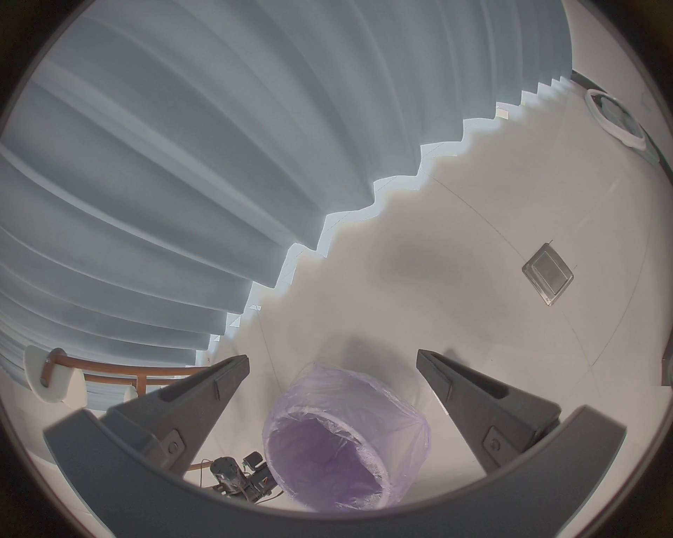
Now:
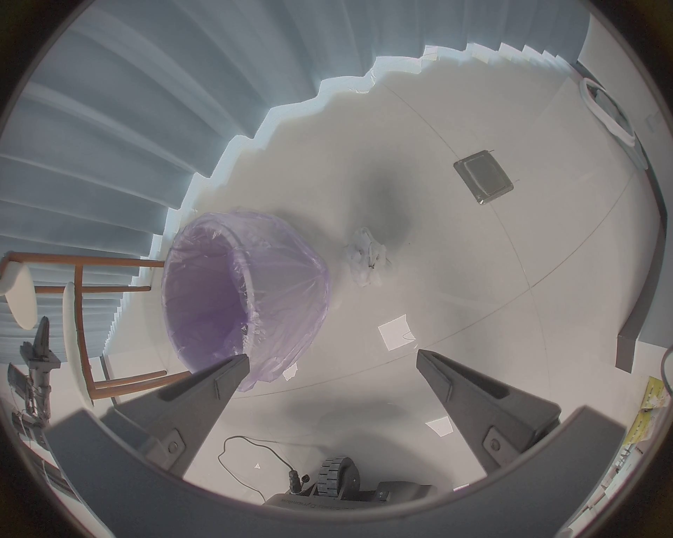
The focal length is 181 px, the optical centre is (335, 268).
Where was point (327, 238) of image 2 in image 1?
[413, 362]
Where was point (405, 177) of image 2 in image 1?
[481, 292]
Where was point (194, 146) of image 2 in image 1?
[255, 261]
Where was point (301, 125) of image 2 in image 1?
[364, 236]
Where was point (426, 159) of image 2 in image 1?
[497, 268]
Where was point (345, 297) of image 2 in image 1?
[434, 414]
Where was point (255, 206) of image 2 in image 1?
[330, 326]
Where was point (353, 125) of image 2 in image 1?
[418, 236]
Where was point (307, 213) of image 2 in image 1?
[388, 337]
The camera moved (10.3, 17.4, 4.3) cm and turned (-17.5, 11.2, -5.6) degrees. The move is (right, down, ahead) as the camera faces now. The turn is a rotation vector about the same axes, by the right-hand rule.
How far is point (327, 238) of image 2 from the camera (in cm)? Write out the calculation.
In image 1: (413, 362)
Lens distortion: too large to triangulate
Depth ≈ 41.3 cm
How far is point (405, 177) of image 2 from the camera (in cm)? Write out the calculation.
In image 1: (481, 292)
Lens distortion: too large to triangulate
Depth ≈ 37.1 cm
